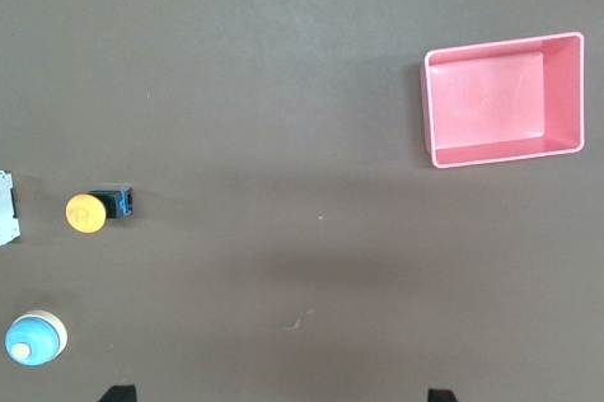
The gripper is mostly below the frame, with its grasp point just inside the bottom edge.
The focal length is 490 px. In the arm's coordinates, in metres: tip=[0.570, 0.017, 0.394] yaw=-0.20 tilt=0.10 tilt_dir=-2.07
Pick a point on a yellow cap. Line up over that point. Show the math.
Yellow cap: at (85, 214)
Where the gripper would land: (317, 199)
Error right in the image ≈ -0.227 m
Error up in the image ≈ 0.001 m
Image right, in the arm's axes = (cos(yaw), sin(yaw)) = (cos(-0.20), sin(-0.20)) = (0.980, -0.199)
Image up, in the arm's axes = (-sin(yaw), cos(yaw)) = (0.199, 0.980)
Move = error right × image right + error up × image up = -0.227 × (0.980, -0.199) + 0.001 × (0.199, 0.980) = (-0.222, 0.046) m
New position = tip + move = (0.570, 0.017) + (-0.222, 0.046) = (0.348, 0.063) m
Distance to move = √((-0.222)² + 0.046²) = 0.227 m
Lined up already (within 0.02 m)? 0.227 ≥ 0.02, so no
